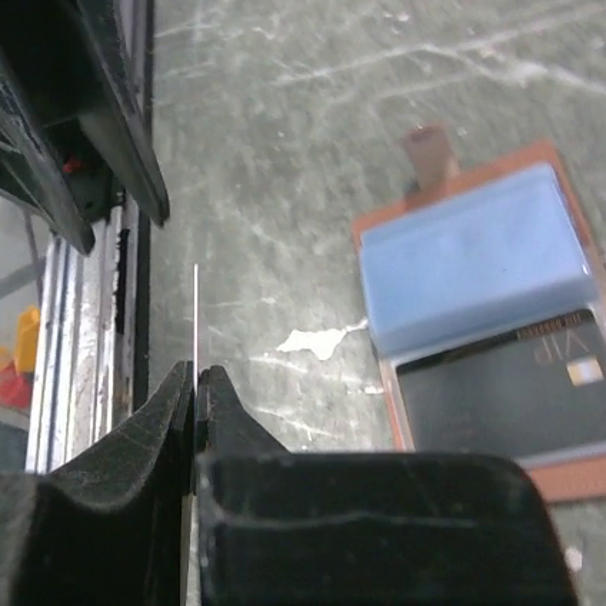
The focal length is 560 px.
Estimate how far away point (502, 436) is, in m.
0.234
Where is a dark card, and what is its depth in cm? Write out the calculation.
Location: (533, 390)
Edges: (497, 336), (534, 456)
Size in pixels = √((534 - 497)² + (456 - 336)²) = 126 px
Actual size ≈ 5.2 cm
Depth = focal length · actual size / size in pixels = 560 · 5.2 / 126 = 23.1 cm
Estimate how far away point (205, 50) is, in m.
0.463
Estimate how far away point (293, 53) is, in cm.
39.8
